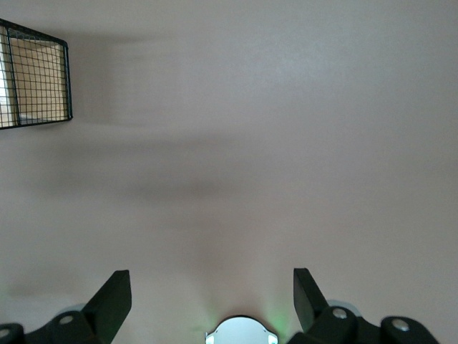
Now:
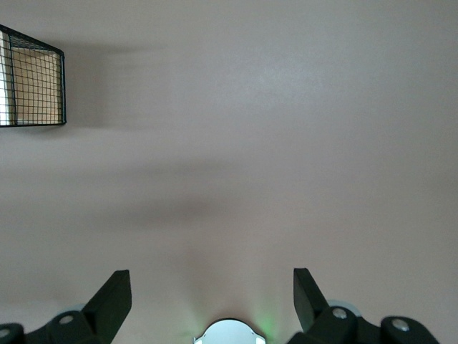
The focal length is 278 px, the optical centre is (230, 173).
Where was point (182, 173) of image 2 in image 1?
[193, 170]
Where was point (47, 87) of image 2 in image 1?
[51, 82]
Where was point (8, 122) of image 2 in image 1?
[11, 123]
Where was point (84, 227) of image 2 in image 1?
[94, 224]
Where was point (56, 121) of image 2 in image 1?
[62, 117]
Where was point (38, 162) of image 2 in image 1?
[46, 158]
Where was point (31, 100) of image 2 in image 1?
[35, 97]
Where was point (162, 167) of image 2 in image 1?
[173, 164]
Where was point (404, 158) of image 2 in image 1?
[432, 156]
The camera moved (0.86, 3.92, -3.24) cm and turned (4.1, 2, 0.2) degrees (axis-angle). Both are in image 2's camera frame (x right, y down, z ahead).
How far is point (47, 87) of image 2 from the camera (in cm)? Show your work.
Same point in image 1: (51, 82)
Lens distortion: small
Corrected for the turn = (51, 82) rotated by (-4.1, -2, -0.2) degrees = (41, 102)
Shift in y = 102 - 87 = 15 px
Pixels from centre = 102 - 173 = -71 px
Depth = (focal length * move down - pixels from centre * move ahead) / shift = (278 * 3.92 - (-71) * (-3.24)) / 15 = (1089.76 - 230.04) / 15 = 859.72 / 15 = 57.3 cm
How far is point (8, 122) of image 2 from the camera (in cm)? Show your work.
Same point in image 1: (11, 123)
Lens distortion: small
Corrected for the turn = (11, 123) rotated by (-4.1, -2, -0.2) degrees = (-3, 143)
Shift in y = 143 - 122 = 21 px
Pixels from centre = 143 - 173 = -30 px
Depth = (focal length * move down - pixels from centre * move ahead) / shift = (278 * 3.92 - (-30) * (-3.24)) / 21 = (1089.76 - 97.2) / 21 = 992.56 / 21 = 47.3 cm
